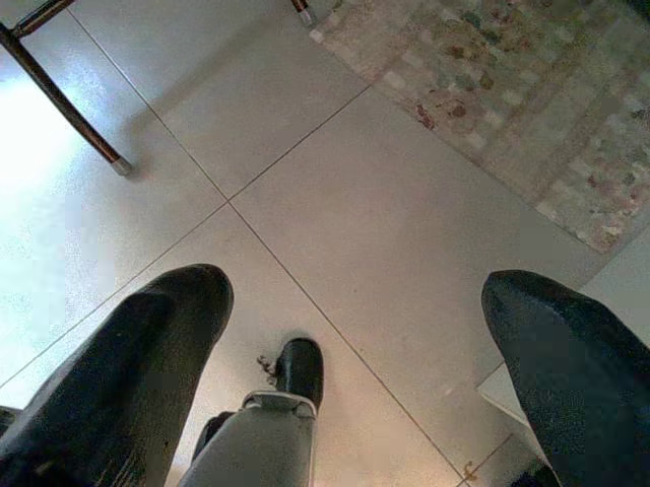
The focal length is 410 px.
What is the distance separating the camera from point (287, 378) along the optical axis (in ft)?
2.024

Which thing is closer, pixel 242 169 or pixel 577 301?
pixel 577 301

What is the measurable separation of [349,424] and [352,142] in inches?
18.20

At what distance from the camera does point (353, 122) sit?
2.344 feet

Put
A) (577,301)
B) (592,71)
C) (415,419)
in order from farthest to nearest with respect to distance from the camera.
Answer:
(592,71) > (415,419) > (577,301)

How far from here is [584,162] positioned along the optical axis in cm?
70.8

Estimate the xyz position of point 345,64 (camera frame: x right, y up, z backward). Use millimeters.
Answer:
(34, 313, -730)

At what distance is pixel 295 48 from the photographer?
73.4cm

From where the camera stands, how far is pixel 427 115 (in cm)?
71.8

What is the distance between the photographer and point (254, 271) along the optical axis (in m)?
0.674

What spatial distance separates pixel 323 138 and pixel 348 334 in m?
0.334

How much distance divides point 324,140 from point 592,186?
46.8cm

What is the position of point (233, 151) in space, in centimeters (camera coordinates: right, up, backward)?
(-16.1, 15.2, -70.4)

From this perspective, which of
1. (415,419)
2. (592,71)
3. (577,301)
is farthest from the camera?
(592,71)

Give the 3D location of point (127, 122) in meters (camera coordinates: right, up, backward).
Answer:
(-0.349, 0.206, -0.712)

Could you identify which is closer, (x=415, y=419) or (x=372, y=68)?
(x=415, y=419)

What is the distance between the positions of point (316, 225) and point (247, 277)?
0.142 meters

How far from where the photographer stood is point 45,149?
70.7 centimetres

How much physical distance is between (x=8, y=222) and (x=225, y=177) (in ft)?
1.239

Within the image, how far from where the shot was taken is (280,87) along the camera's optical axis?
28.43 inches

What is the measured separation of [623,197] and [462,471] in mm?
528

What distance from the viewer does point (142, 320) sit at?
6.7 centimetres
